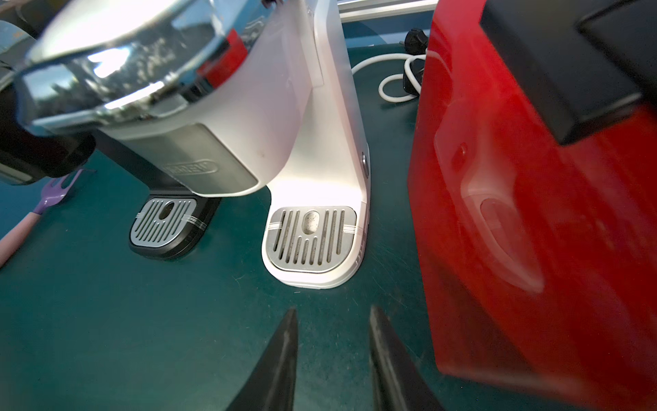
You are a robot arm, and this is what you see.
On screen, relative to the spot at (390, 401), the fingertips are higher.
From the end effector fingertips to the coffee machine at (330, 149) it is 157 mm.
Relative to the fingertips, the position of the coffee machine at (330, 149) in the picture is higher.
